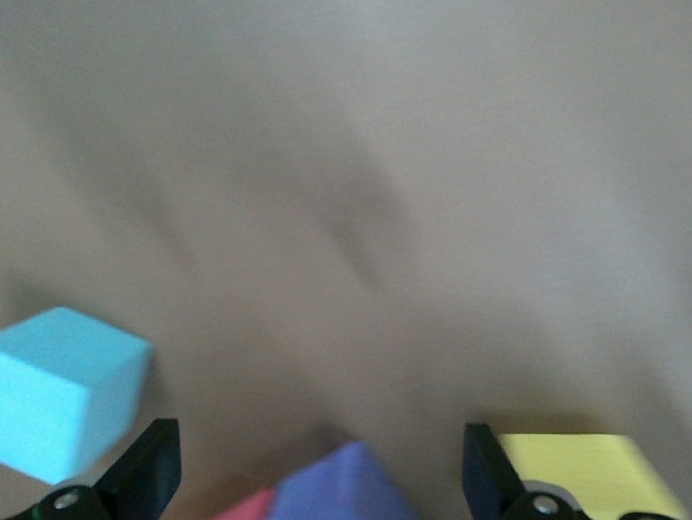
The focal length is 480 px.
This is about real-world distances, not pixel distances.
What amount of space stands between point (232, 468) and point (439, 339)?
15.1 cm

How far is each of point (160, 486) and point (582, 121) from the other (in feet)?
0.75

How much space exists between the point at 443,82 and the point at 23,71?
0.22m

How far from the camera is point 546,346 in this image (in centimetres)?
25.1

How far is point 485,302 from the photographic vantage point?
9.87 inches

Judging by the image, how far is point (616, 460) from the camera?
0.23 meters

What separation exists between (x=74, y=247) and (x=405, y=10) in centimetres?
22.1

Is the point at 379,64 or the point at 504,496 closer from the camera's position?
the point at 504,496

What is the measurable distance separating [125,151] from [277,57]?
0.319 ft

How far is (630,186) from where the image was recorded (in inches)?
9.01

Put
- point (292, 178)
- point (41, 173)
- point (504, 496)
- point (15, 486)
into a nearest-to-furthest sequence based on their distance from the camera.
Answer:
point (504, 496), point (292, 178), point (41, 173), point (15, 486)

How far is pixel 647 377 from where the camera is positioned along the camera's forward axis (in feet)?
0.81

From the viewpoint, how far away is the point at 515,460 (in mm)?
240

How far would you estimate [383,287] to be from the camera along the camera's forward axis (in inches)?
10.12

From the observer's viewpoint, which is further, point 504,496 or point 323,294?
point 323,294

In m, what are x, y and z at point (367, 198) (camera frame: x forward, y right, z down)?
(0.248, 0.011, -0.031)

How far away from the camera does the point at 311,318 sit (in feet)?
0.88

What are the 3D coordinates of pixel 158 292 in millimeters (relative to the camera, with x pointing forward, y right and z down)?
(277, -107, 19)

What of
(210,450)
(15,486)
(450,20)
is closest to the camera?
(450,20)

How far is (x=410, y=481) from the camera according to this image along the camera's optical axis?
27.9cm

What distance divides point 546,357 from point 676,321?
0.07 metres

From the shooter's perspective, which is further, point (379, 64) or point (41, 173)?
point (41, 173)

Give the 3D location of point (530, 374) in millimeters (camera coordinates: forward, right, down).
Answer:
(255, 99, 61)
